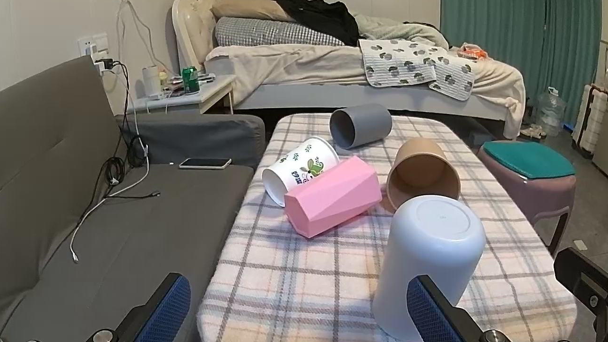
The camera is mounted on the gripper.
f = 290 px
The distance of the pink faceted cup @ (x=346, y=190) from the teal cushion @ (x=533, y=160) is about 60 cm.
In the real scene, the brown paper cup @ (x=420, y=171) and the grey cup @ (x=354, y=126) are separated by 14 cm, point to point.
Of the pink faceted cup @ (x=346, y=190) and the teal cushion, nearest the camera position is the pink faceted cup.
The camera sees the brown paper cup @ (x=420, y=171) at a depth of 37 cm.
